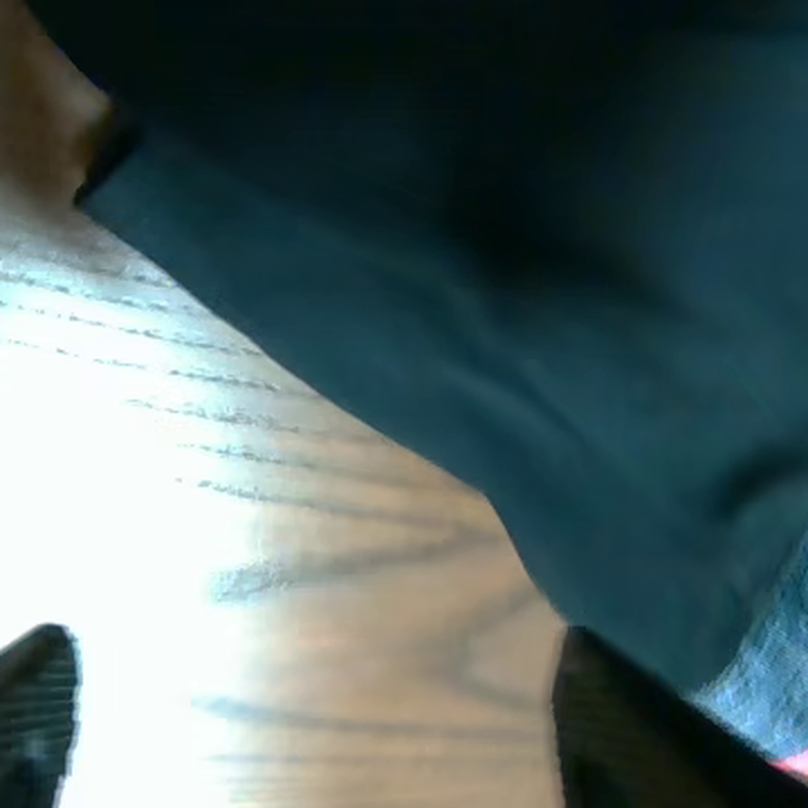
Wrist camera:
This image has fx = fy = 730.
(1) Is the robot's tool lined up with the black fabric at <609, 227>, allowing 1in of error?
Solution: nope
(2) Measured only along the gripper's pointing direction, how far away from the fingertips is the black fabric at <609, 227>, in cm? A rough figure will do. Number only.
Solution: 8
